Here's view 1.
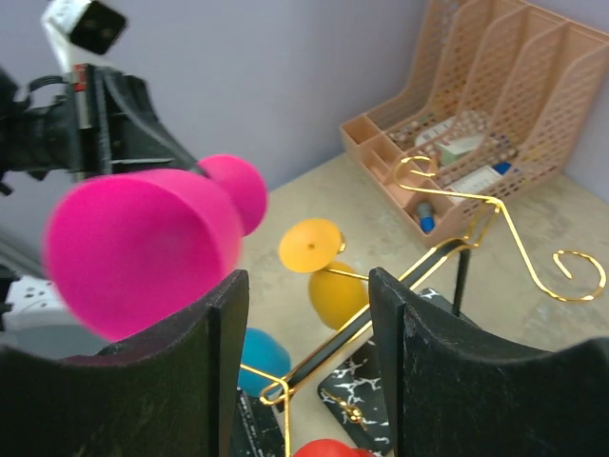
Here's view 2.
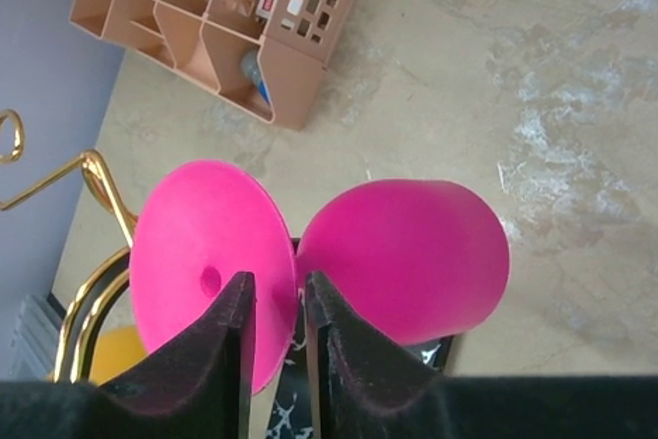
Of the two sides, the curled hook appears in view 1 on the right.
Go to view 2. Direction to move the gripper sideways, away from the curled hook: right.
